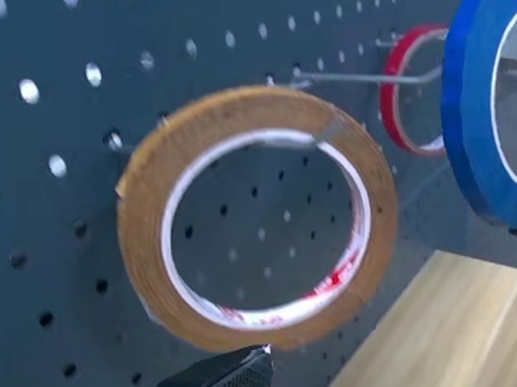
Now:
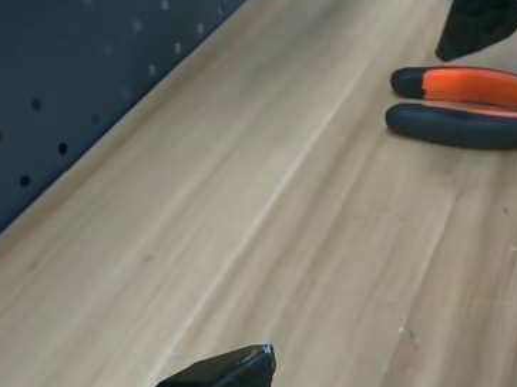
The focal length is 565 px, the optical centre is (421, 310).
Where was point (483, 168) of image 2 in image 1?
out of view
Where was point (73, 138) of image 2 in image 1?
out of view
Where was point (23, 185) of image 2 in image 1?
out of view
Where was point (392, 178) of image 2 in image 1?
out of view
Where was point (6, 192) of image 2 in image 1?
out of view
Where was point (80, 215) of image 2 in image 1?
out of view
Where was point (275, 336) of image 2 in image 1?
out of view
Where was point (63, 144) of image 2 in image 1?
out of view
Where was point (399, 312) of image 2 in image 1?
out of view
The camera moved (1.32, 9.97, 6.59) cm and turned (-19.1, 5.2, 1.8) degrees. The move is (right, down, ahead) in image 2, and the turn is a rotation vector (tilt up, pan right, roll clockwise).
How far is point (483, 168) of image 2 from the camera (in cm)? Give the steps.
Same point in image 1: out of view, so can't triangulate
Depth ~ 27.9 cm
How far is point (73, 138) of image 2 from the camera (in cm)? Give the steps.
Same point in image 1: out of view, so can't triangulate
Depth ~ 26.4 cm
